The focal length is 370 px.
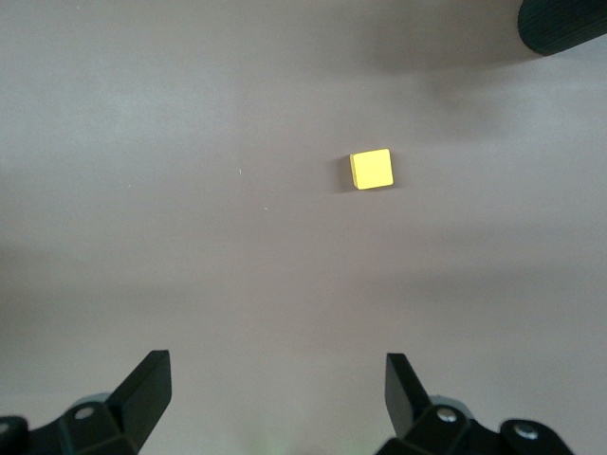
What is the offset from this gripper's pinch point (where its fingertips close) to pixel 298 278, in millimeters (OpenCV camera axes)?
(-1, 19, 426)

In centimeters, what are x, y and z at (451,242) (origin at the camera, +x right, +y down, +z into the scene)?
(23.0, 2.1, 57.6)

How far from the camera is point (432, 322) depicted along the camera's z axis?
0.60m

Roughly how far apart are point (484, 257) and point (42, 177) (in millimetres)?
702

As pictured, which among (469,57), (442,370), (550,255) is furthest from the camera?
(442,370)

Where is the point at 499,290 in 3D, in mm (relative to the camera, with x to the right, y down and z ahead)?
(313, 100, 590)

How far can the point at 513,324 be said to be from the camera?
23.67 inches

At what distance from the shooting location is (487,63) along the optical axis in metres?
0.52

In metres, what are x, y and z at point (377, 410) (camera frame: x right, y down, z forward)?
(0.126, 0.318, 0.637)

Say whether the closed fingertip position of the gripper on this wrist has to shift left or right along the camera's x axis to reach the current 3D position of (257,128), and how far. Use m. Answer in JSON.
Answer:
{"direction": "left", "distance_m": 0.061}

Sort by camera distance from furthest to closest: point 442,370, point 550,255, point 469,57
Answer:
point 442,370, point 550,255, point 469,57

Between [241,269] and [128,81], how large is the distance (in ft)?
1.07

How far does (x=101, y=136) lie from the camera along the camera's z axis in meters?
0.55

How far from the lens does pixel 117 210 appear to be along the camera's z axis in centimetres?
57.1

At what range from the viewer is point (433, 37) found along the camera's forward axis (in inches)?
20.34

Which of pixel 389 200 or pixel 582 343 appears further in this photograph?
pixel 582 343

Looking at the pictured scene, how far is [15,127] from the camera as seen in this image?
0.55 meters

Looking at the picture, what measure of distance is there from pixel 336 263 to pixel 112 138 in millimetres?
391

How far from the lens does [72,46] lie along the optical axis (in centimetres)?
52.4

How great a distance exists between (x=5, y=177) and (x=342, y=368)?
0.62m

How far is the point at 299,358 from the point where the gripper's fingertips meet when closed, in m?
0.48

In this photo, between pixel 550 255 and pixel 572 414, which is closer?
pixel 550 255

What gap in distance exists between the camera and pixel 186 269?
58.9cm

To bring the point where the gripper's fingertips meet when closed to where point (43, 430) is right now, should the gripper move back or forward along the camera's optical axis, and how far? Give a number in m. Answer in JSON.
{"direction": "back", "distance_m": 0.060}

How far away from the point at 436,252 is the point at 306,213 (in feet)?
0.70

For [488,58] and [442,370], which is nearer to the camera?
[488,58]

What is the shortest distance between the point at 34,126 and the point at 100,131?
0.325 ft
